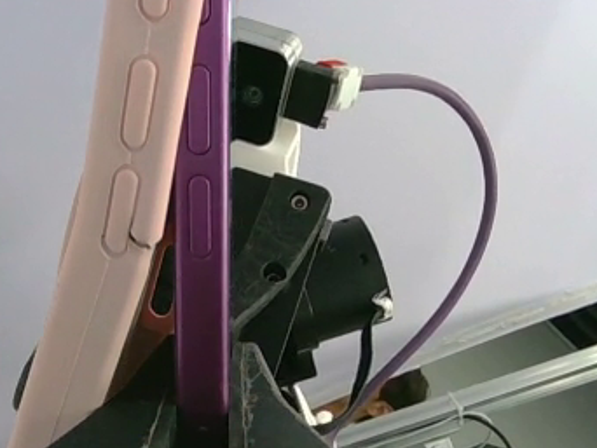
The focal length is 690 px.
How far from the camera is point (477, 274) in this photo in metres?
0.928

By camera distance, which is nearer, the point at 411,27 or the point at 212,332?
the point at 212,332

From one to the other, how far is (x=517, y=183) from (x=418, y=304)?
0.196m

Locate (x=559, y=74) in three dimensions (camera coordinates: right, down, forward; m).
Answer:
(0.297, -0.170, 0.827)

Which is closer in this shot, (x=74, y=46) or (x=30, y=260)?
(x=74, y=46)

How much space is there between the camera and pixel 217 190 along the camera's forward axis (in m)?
0.097

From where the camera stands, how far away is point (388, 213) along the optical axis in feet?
2.769

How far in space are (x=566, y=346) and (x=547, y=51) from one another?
116.93 inches

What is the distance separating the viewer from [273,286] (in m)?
0.227

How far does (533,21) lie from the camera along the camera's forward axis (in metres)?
0.786

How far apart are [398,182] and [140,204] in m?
0.748

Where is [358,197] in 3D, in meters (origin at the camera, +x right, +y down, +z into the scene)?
(0.069, -0.030, 0.821)

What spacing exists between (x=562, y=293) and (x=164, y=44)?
0.988m

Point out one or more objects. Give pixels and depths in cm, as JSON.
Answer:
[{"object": "pink case", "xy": [128, 145], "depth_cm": 9.3}]

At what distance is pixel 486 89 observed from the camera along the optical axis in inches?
31.73

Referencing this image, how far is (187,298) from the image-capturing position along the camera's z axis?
0.098m

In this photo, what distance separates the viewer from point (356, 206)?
32.48 inches

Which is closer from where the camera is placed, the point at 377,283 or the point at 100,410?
the point at 100,410
